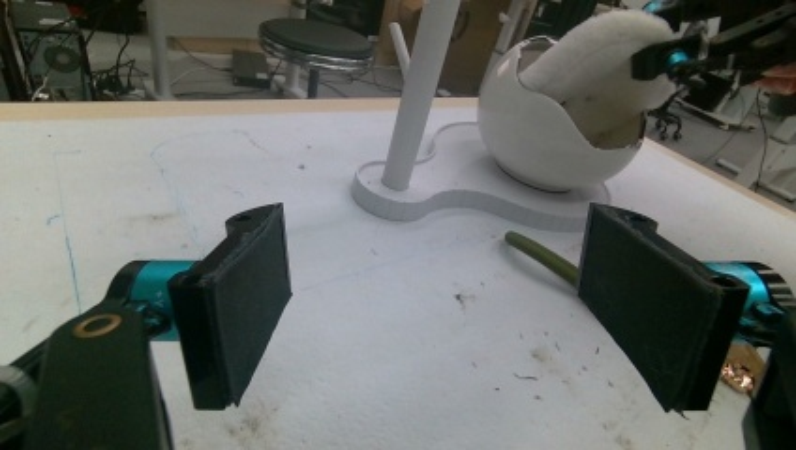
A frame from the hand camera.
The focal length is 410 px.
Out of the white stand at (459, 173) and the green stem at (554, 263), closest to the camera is the green stem.
